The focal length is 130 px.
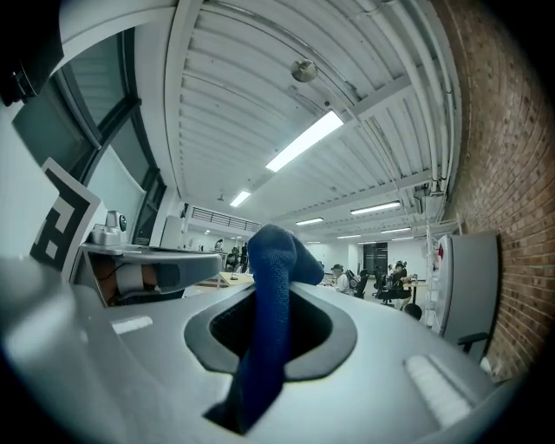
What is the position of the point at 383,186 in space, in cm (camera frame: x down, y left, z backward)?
(-62.9, -219.8, -218.5)

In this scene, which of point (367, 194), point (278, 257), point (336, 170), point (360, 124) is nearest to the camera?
point (278, 257)

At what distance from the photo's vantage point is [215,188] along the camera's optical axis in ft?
10.81

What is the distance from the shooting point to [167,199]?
2684mm

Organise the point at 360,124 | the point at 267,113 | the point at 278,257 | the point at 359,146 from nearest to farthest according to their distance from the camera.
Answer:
the point at 278,257, the point at 360,124, the point at 267,113, the point at 359,146

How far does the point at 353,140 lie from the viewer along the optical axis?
4.805 ft

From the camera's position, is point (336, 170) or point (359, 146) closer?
point (359, 146)

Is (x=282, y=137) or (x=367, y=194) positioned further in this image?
(x=367, y=194)

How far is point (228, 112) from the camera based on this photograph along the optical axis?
1257 mm

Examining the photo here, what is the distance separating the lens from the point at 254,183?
287.2cm

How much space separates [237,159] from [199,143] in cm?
68.9

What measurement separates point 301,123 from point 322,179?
133.9cm

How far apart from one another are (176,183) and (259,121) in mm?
2624

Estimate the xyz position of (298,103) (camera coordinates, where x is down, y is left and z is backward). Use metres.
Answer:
(-1.212, -0.241, -1.114)

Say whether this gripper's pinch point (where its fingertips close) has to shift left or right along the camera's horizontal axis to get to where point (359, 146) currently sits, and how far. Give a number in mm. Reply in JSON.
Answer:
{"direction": "right", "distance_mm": 1191}

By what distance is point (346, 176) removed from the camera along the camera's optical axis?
7.334ft

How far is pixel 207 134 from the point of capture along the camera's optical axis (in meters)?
1.60

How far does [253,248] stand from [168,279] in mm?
76

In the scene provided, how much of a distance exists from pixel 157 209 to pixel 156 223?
0.34 meters

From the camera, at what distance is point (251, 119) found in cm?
135.4

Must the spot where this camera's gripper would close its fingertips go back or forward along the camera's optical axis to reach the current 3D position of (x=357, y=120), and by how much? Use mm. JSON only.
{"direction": "forward", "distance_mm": 875}

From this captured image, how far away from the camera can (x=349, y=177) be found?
2254 mm

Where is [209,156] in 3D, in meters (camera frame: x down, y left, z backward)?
(-1.098, 1.195, -2.070)

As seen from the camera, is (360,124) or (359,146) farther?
(359,146)

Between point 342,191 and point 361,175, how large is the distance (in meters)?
0.66

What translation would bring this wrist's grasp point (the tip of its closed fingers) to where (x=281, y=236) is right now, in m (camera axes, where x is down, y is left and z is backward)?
(-0.037, -0.012, -0.004)

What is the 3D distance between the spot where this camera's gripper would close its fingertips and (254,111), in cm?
173.1
